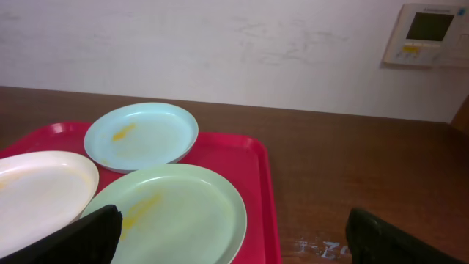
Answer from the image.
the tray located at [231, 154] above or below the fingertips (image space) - above
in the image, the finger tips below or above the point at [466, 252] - above
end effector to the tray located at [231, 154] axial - 30.0 centimeters
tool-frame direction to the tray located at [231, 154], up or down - down
